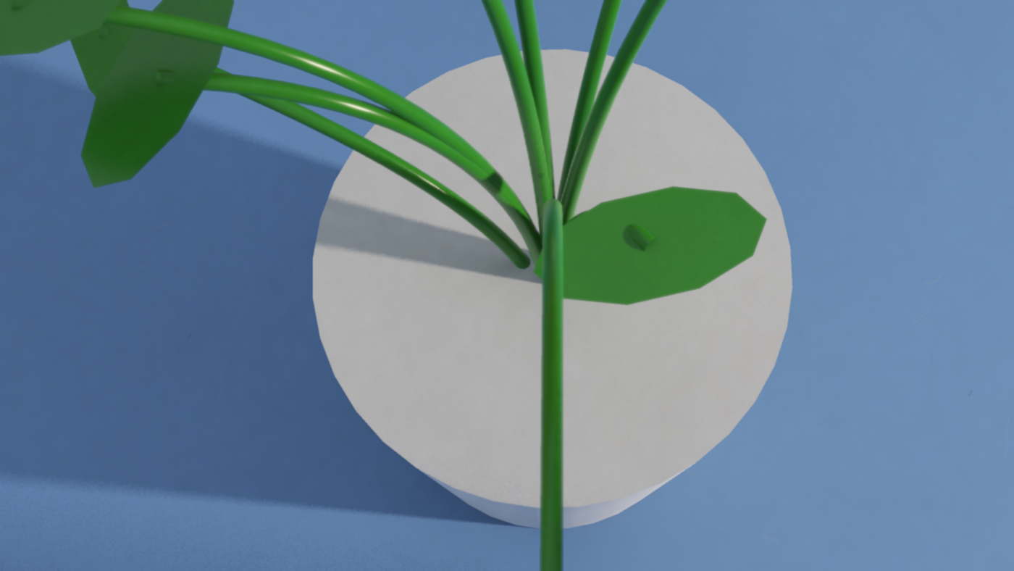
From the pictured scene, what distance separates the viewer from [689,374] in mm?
722

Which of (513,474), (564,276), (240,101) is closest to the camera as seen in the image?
(564,276)

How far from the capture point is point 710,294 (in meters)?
0.728

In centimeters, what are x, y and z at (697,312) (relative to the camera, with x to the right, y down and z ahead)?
(4.8, 0.7, 72.7)

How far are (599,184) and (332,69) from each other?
0.146 m

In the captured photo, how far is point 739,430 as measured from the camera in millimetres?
831

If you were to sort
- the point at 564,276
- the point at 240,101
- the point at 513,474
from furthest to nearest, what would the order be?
the point at 240,101 → the point at 513,474 → the point at 564,276

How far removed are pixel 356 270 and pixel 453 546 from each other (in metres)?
0.122

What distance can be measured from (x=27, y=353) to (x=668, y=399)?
21.7cm

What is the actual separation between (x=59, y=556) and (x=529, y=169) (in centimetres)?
19.1

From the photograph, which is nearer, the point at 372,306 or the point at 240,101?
the point at 372,306

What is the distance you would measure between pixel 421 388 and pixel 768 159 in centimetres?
17.8

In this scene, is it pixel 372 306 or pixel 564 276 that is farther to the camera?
pixel 372 306

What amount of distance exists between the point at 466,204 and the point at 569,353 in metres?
0.048

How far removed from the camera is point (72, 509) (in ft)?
2.712

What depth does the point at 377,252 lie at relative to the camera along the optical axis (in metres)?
0.733

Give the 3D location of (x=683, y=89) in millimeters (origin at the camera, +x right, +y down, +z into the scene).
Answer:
(46, -51, 745)

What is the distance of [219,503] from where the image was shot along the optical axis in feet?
2.712

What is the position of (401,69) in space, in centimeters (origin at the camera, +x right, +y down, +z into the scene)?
(-3.2, -6.5, 86.5)

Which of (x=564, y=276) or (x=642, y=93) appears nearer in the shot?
(x=564, y=276)

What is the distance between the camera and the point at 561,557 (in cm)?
48.3

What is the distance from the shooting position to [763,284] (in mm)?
729

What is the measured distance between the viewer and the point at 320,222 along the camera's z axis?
2.412ft
